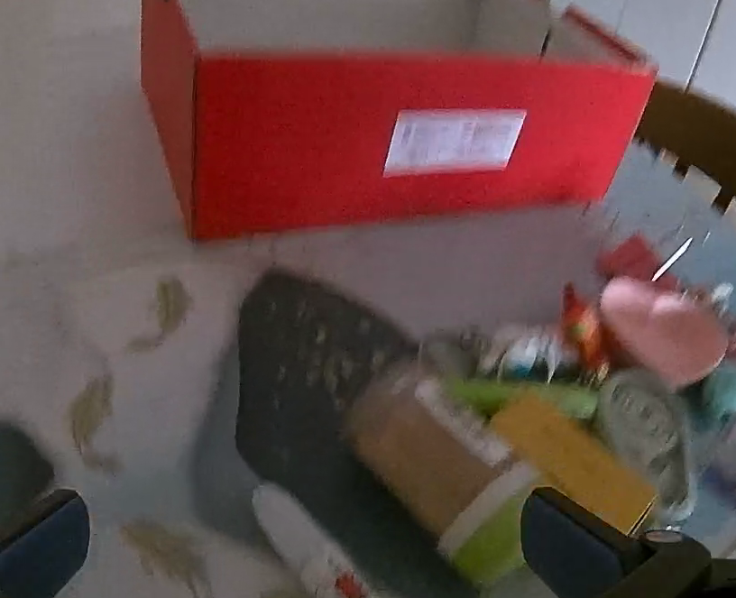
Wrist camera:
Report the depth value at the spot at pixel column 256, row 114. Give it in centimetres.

28.2 cm

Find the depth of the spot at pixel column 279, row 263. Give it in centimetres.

32.8 cm

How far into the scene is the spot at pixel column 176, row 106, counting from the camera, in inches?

12.4 in

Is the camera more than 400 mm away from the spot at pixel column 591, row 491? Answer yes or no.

no

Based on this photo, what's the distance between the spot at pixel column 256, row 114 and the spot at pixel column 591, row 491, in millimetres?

203 mm

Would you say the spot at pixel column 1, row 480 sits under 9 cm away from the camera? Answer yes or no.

no

